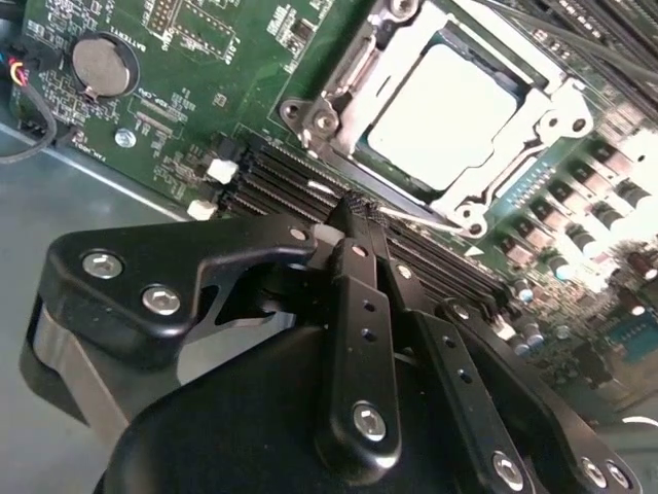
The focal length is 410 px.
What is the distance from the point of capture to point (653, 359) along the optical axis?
0.198m

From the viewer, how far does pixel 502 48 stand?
14.0 cm

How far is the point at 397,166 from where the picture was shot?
16.3 centimetres

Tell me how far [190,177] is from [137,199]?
0.024 m

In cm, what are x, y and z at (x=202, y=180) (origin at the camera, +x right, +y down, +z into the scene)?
(-5.3, -2.7, 17.4)

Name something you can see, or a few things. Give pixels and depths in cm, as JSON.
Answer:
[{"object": "thin metal locking lever", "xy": [411, 214], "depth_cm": 17.8}, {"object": "cpu cover", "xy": [355, 71], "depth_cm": 14.1}]

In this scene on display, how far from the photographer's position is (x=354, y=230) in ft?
0.438

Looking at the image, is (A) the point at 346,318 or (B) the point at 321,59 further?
(B) the point at 321,59

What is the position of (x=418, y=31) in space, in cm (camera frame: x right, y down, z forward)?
(3.0, -7.0, 13.3)

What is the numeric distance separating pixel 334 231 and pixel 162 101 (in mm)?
86

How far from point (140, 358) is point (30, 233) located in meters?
0.104

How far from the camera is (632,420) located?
0.194 m

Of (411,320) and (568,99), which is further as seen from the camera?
(568,99)

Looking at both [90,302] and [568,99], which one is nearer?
[90,302]

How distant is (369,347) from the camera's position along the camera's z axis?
79 mm

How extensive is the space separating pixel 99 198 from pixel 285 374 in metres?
0.127

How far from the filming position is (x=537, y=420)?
8.9 centimetres

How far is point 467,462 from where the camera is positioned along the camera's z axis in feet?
0.213
